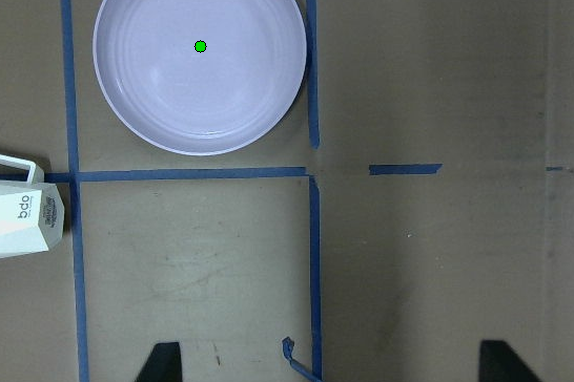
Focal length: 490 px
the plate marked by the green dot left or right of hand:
Left
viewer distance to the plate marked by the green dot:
48 cm
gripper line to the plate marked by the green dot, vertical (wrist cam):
Up by 15 cm
